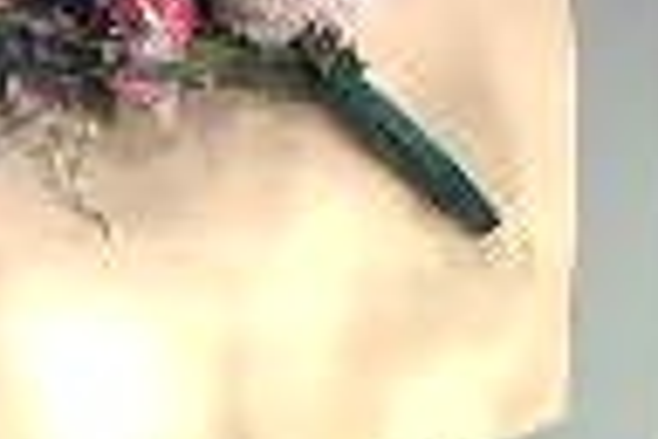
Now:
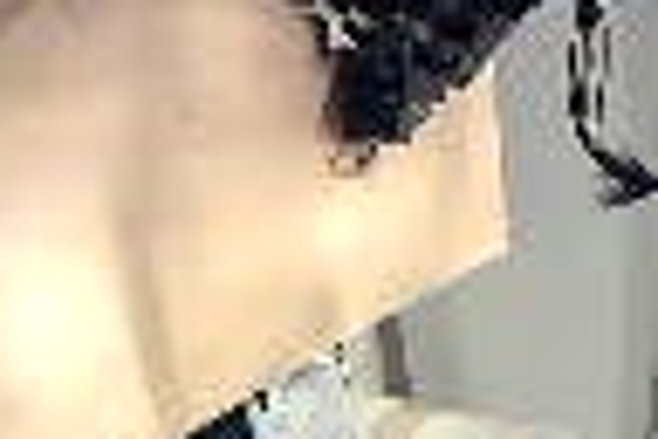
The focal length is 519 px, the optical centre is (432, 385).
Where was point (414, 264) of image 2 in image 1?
[478, 426]
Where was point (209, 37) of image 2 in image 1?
[328, 207]
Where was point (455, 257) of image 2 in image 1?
[515, 420]
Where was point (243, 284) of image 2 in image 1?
[320, 422]
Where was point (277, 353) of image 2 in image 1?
out of view
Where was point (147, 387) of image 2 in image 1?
out of view
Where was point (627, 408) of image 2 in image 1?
out of view
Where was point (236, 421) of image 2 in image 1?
out of view
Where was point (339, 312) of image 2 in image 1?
out of view
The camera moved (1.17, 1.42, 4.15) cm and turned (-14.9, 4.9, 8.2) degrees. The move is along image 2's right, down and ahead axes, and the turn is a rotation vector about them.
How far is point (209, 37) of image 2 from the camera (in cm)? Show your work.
In image 1: (328, 207)
Lens distortion: too large to triangulate
Depth ≈ 32.0 cm
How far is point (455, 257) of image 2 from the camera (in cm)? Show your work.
In image 1: (515, 420)
Lens distortion: small
Corrected for the turn = (515, 420) rotated by (14.9, -4.9, -8.2) degrees = (465, 275)
Shift in y = 275 − 257 = 18 px
Pixels from centre = 275 − 385 = -110 px
Depth = (focal length × move down − pixels from centre × move ahead) / shift = (519 × 1.42 − (-110) × 4.15) / 18 = (736.98 − (-456.5)) / 18 = 1193.48 / 18 = 66.3 cm
